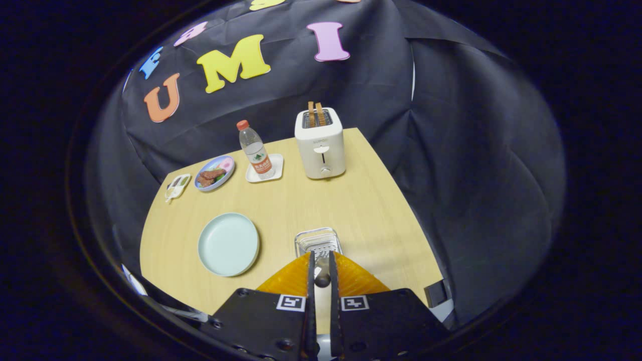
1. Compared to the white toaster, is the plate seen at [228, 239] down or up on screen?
Down.
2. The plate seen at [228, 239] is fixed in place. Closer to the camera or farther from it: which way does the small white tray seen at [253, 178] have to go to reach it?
Closer.
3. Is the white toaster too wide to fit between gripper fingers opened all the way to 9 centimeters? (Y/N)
Y.
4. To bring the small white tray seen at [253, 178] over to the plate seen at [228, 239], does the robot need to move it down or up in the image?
Down.
